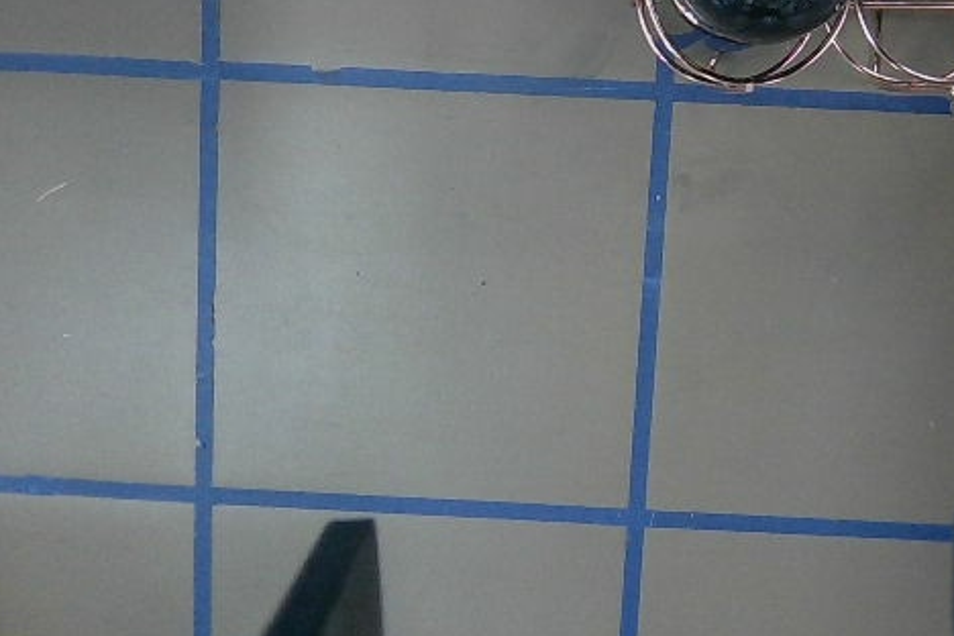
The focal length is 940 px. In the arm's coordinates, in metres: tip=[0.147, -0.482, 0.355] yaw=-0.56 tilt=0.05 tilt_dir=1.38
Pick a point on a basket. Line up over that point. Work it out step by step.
Basket: pixel (912, 76)
Where the gripper would land: (625, 262)
Offset right in the picture ≈ 0.139 m
Offset up in the picture ≈ 0.095 m
Picture right, in the arm's axes = (cos(yaw), sin(yaw)) = (cos(-0.56), sin(-0.56)) = (0.847, -0.531)
Picture up, in the arm's axes = (-sin(yaw), cos(yaw)) = (0.531, 0.847)
Move = offset right × picture right + offset up × picture up = 0.139 × (0.847, -0.531) + 0.095 × (0.531, 0.847) = (0.168, 0.007) m
Goal = tip + move = (0.147, -0.482) + (0.168, 0.007) = (0.315, -0.475) m
Distance to move = √(0.168² + 0.007²) = 0.168 m
Lined up already (within 0.02 m)? 0.168 ≥ 0.02, so no
